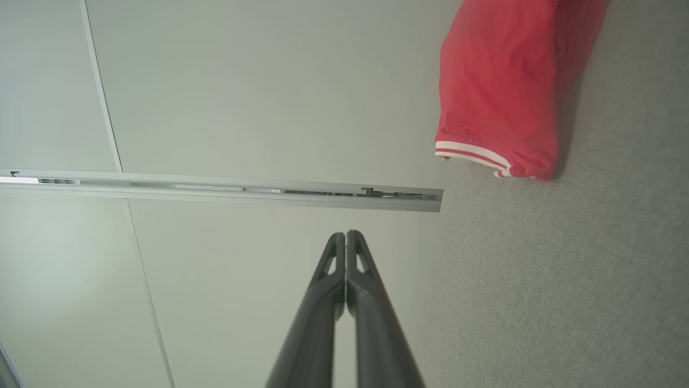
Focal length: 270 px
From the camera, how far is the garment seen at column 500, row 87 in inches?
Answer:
8
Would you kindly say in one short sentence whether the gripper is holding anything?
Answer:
The gripper does not appear to be holding anything, as its fingertips are together with nothing visible between them.
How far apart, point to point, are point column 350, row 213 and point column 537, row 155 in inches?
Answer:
25
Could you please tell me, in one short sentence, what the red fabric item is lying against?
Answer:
The red fabric item is against a plain grey, textured surface.
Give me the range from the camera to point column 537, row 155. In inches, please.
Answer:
8
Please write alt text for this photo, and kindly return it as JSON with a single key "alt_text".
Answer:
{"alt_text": "View from a gripper camera showing two dark gripper fingers, pale panels with a long narrow slot, and red fabric with a striped edge on a grey surface."}
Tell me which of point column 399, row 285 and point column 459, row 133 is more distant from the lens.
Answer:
point column 399, row 285
